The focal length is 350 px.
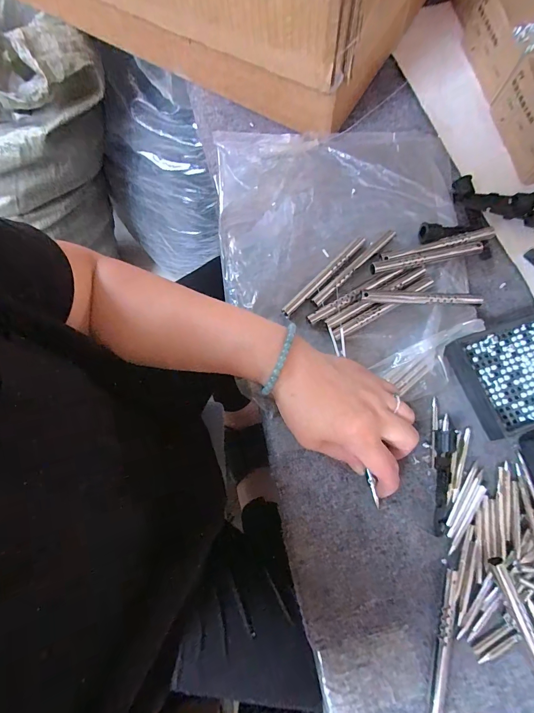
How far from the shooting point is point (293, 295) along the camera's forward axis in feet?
1.107

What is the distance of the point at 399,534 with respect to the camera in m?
0.285

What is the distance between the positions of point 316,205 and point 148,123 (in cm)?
38.1

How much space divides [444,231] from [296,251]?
146mm

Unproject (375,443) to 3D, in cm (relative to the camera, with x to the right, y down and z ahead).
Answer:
(8.0, 6.4, 25.7)

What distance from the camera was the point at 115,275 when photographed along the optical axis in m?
0.296

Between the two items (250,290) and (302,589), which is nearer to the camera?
(302,589)

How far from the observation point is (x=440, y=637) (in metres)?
0.259

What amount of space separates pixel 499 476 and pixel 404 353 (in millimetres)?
126

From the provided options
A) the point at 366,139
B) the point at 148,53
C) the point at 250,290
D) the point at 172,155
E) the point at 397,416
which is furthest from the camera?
the point at 172,155

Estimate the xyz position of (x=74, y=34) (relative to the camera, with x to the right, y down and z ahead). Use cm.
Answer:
(-25.2, -42.1, 45.8)

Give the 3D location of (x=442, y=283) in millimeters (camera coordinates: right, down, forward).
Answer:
(167, -69, 334)

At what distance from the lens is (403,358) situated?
316 millimetres

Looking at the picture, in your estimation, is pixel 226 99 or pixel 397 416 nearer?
pixel 397 416

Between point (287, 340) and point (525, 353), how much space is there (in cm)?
21.6

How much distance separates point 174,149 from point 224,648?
0.717m

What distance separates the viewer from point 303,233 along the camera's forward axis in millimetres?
355

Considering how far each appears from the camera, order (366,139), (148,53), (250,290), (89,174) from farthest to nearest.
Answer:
1. (89,174)
2. (148,53)
3. (366,139)
4. (250,290)

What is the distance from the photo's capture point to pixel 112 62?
490 millimetres

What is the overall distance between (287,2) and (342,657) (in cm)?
49.7

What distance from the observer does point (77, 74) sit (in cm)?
46.1

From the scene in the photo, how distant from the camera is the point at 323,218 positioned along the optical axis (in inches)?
14.18

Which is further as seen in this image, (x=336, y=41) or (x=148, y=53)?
(x=148, y=53)
